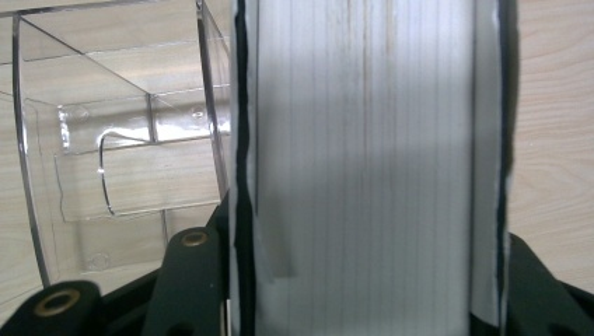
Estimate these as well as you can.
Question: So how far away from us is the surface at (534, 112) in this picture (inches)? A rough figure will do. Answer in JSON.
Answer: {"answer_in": 10}

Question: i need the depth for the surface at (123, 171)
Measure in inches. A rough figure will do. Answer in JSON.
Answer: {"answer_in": 10}

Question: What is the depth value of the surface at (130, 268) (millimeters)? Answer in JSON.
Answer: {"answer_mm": 249}

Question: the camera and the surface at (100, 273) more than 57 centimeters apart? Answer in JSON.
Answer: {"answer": false}

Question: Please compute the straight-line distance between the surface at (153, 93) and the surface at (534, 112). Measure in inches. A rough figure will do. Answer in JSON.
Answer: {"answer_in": 13}

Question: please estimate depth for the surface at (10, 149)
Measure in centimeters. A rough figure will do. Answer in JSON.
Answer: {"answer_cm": 24}

